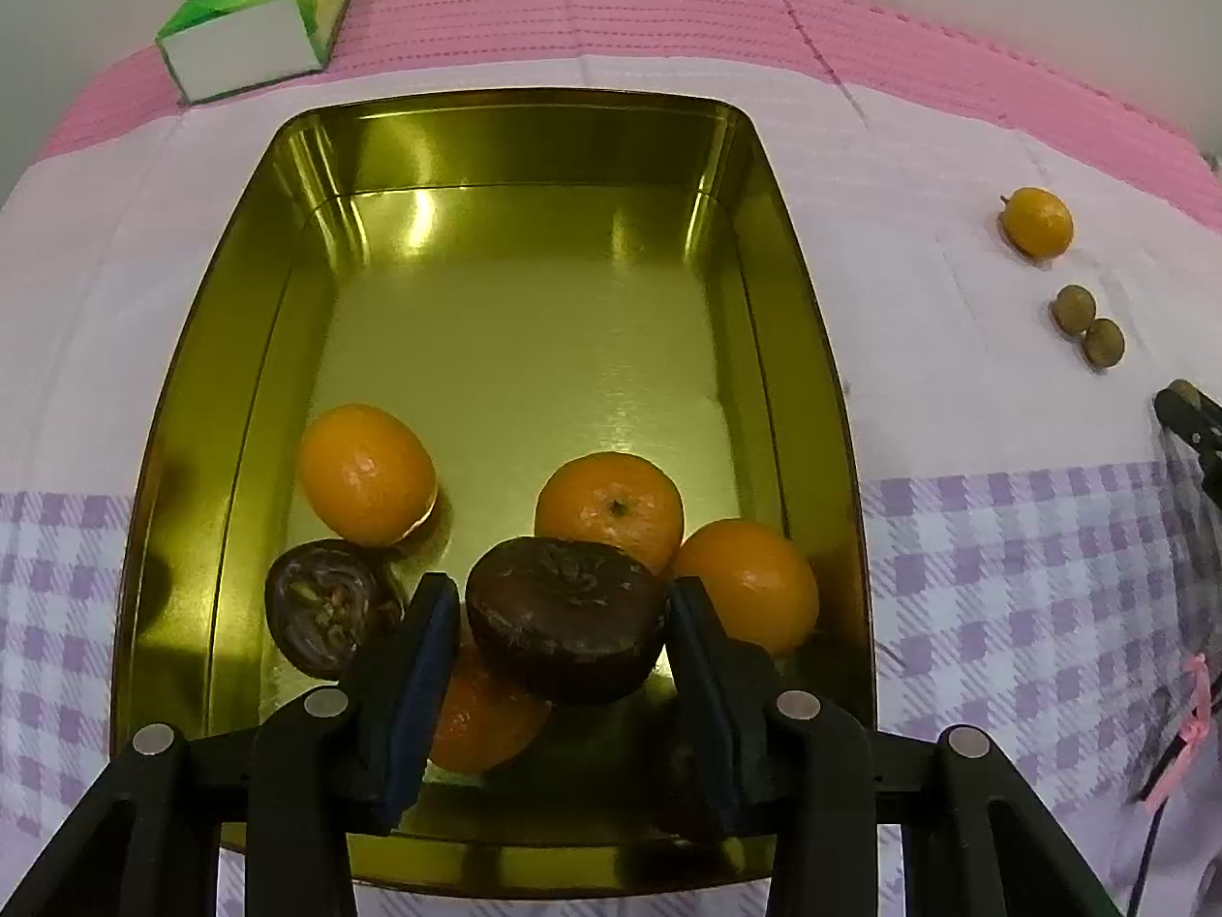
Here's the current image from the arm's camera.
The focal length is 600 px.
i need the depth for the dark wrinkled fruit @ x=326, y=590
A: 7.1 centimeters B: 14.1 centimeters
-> B
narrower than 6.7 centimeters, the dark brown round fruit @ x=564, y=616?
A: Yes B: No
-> A
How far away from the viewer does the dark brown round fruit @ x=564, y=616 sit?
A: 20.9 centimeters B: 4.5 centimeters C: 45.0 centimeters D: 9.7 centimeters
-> D
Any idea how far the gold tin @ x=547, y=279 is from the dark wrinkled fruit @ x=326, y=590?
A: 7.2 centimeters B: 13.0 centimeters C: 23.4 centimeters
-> B
